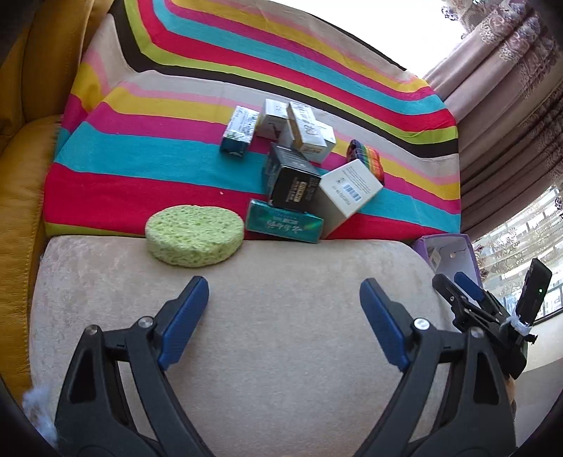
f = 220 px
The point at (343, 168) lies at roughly 240 millimetres from the camera.
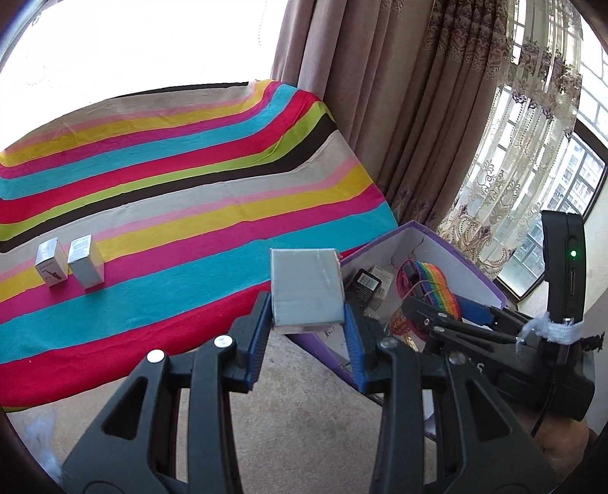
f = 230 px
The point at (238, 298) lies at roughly 228 millimetres from the camera.
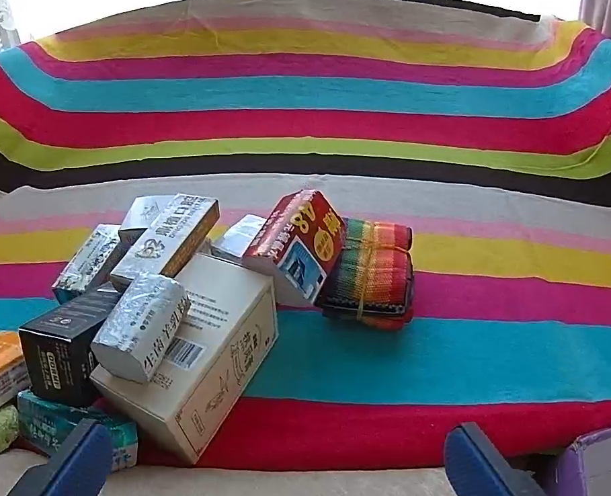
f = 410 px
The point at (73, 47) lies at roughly 532 millimetres from the camera.
